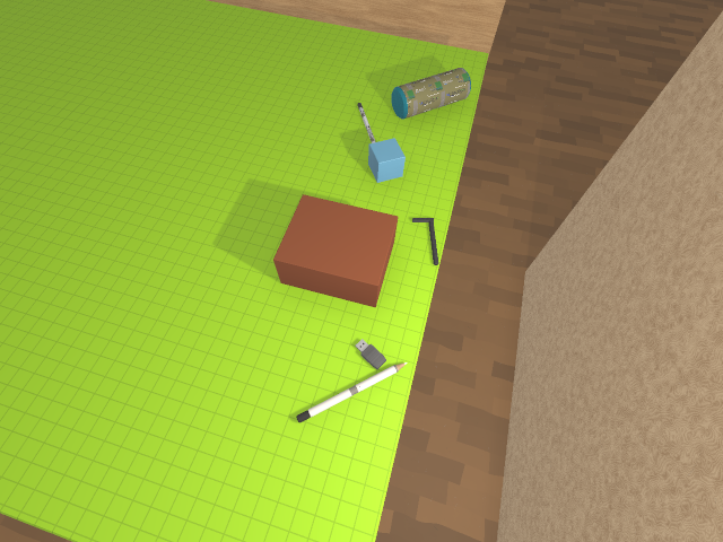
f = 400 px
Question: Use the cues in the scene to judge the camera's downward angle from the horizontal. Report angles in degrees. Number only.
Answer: 60

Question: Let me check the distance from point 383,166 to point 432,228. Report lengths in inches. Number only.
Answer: 4.7

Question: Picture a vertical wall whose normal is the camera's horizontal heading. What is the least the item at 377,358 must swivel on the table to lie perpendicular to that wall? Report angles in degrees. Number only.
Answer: 47

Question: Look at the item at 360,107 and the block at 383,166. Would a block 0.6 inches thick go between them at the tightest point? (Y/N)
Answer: N

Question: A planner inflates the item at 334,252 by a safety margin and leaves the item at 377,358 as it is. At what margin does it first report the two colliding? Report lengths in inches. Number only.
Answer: 1.9

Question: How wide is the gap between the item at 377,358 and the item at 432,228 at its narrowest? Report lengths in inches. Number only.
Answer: 5.7

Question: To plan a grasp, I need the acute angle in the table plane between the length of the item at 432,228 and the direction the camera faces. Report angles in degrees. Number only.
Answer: 3

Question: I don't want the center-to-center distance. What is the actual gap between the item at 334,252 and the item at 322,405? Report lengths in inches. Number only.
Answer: 3.1

